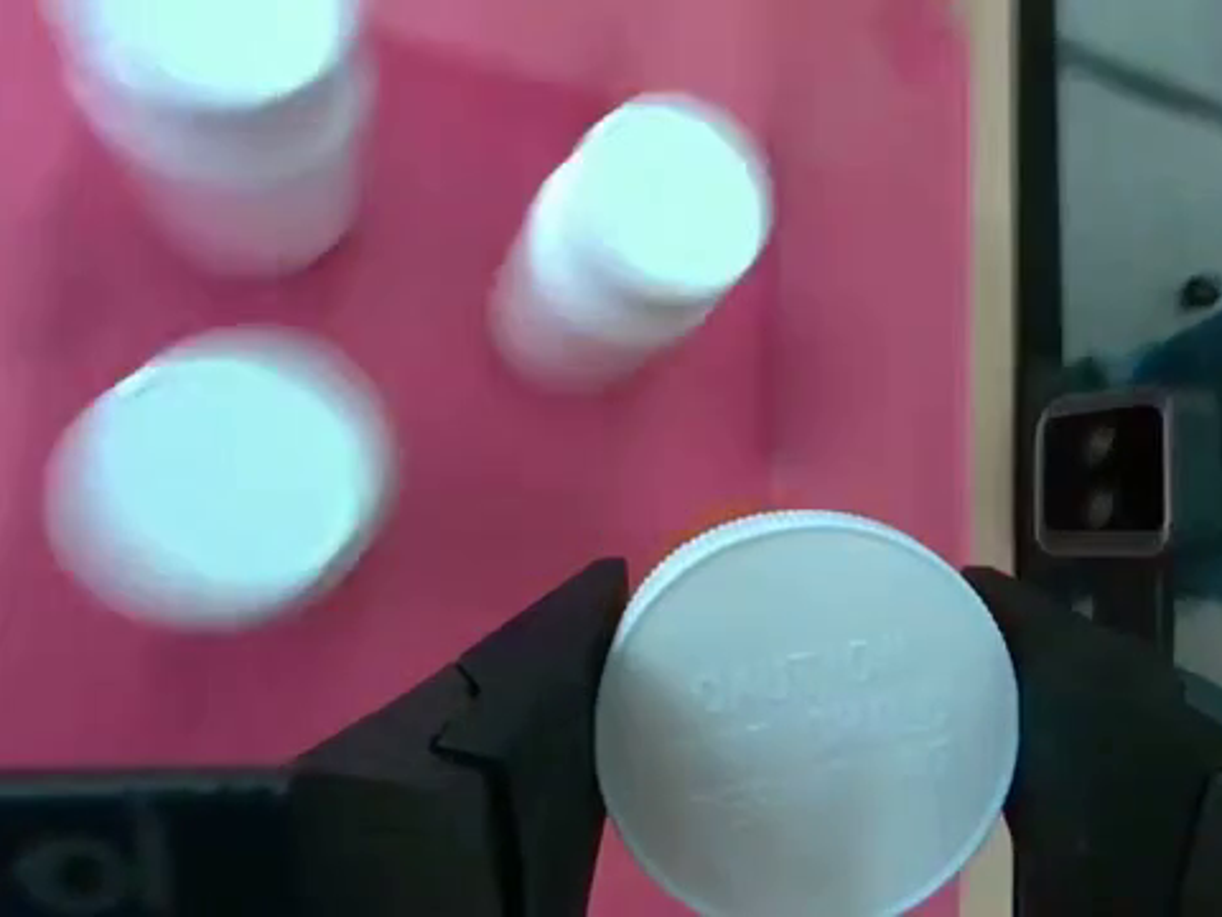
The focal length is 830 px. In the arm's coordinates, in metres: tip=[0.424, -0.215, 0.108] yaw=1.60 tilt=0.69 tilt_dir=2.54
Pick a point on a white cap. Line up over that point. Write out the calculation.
White cap: pixel (808, 704)
Spot straight below the gripper: (807, 608)
Offset right in the picture ≈ -0.013 m
Offset up in the picture ≈ -0.011 m
Picture right, in the arm's axes = (cos(yaw), sin(yaw)) = (cos(1.60), sin(1.60)) = (-0.029, 1.000)
Picture up, in the arm's axes = (-sin(yaw), cos(yaw)) = (-1.000, -0.029)
Move = offset right × picture right + offset up × picture up = -0.013 × (-0.029, 1.000) + (-0.011) × (-1.000, -0.029) = (0.011, -0.013) m
Goal = tip + move = (0.424, -0.215) + (0.011, -0.013) = (0.435, -0.228) m
Distance to move = √(0.011² + (-0.013)²) = 0.017 m
Lined up before moving (within 0.02 m)? 0.017 < 0.02, so yes
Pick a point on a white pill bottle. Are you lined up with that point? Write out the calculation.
White pill bottle: pixel (642, 238)
Spot straight below the gripper: (807, 608)
Offset right in the picture ≈ -0.015 m
Offset up in the picture ≈ 0.061 m
Picture right, in the arm's axes = (cos(yaw), sin(yaw)) = (cos(1.60), sin(1.60)) = (-0.029, 1.000)
Picture up, in the arm's axes = (-sin(yaw), cos(yaw)) = (-1.000, -0.029)
Move = offset right × picture right + offset up × picture up = -0.015 × (-0.029, 1.000) + 0.061 × (-1.000, -0.029) = (-0.061, -0.017) m
Goal = tip + move = (0.424, -0.215) + (-0.061, -0.017) = (0.363, -0.232) m
Distance to move = √((-0.061)² + (-0.017)²) = 0.063 m
Lined up (within 0.02 m)? 0.063 ≥ 0.02, so no
